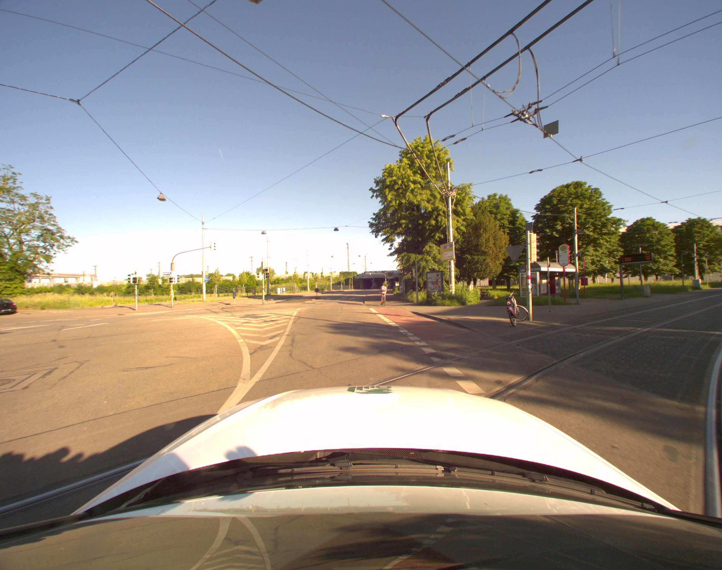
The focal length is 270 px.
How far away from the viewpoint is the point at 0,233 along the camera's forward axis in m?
31.6

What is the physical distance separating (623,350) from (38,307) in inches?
1700

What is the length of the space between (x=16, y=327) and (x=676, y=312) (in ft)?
95.9

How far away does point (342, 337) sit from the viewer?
787 centimetres

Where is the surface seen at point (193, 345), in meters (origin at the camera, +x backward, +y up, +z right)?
(-7.23, -1.65, -4.63)

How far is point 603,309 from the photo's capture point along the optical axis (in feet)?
43.1

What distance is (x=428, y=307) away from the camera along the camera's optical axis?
1859 cm

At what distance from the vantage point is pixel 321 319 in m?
12.2

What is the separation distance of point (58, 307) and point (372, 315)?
3286 cm

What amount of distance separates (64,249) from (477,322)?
51319mm

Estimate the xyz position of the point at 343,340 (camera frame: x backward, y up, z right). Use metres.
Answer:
(-7.43, -1.56, -0.62)

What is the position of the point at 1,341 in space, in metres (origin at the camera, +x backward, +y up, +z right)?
(-8.33, -1.75, -11.24)

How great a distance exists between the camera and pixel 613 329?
8.53 meters

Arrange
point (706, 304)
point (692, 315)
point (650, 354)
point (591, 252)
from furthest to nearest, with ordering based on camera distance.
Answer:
point (591, 252) > point (706, 304) > point (692, 315) > point (650, 354)

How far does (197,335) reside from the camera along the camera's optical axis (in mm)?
8679

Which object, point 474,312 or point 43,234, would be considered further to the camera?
point 43,234

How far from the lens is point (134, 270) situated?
77.3 feet

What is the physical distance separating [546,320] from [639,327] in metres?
2.56

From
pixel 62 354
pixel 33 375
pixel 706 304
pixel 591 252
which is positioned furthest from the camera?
pixel 591 252

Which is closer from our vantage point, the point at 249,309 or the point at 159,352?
the point at 159,352

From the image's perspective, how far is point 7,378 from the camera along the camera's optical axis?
15.8ft

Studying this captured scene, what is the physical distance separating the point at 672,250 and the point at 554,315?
66.7 meters

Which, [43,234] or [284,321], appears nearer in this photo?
[284,321]
